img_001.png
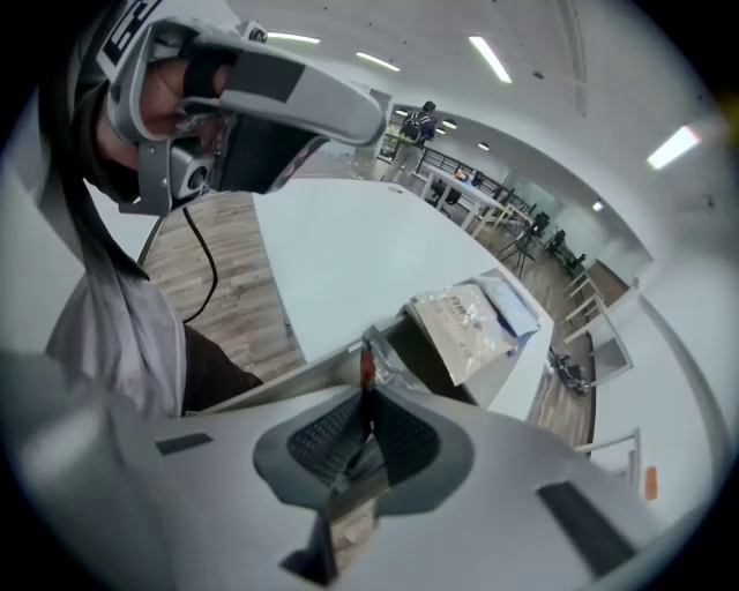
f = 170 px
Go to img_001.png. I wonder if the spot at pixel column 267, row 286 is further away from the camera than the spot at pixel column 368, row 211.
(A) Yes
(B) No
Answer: A
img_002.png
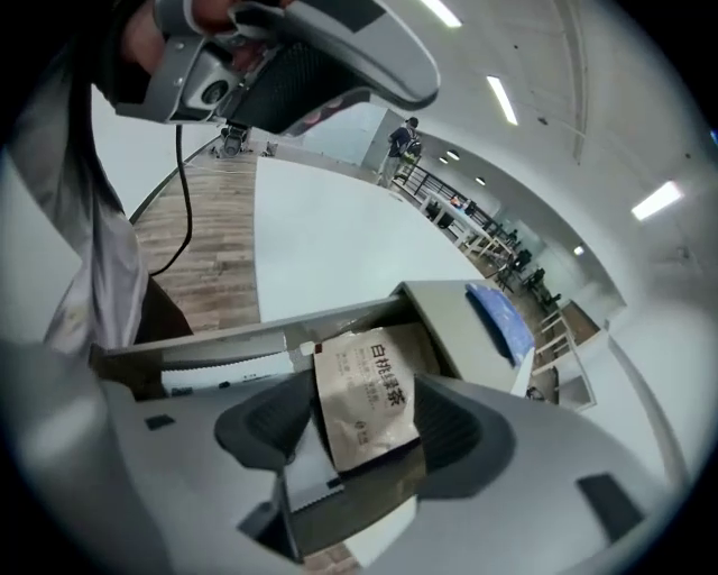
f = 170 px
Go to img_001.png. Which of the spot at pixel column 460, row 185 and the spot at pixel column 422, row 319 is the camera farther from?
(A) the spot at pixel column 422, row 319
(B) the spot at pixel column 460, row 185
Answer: B
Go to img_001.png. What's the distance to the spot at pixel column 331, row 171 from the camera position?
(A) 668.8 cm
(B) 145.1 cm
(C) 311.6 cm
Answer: C
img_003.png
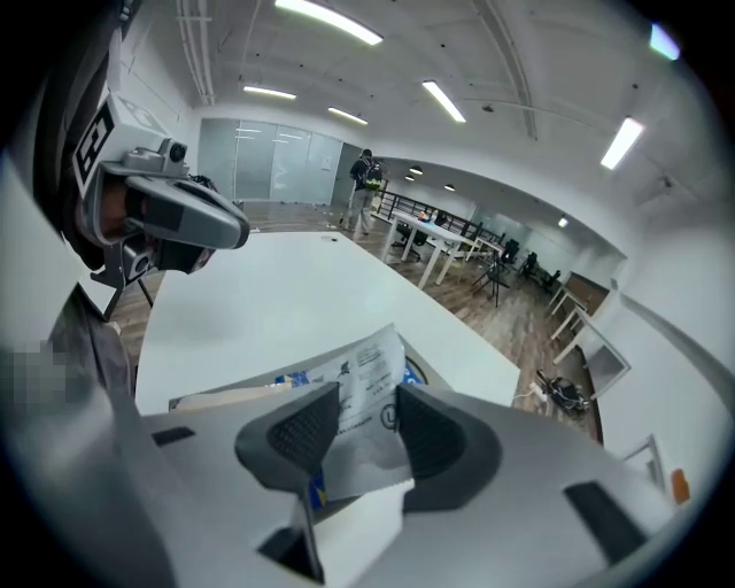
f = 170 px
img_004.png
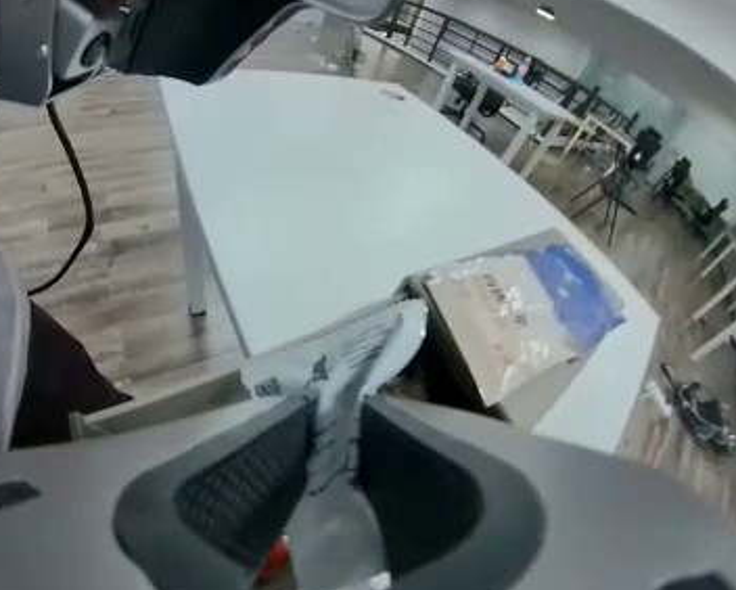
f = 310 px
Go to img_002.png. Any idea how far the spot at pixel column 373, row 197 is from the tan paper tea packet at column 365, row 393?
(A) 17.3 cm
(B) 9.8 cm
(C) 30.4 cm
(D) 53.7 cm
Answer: D
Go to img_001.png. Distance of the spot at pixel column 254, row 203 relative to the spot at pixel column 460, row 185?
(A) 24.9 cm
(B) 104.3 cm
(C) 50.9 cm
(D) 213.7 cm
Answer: D
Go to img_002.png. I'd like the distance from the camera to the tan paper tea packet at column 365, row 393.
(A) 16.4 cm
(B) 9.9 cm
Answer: B
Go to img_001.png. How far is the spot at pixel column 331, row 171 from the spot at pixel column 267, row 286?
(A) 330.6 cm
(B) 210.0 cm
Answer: A
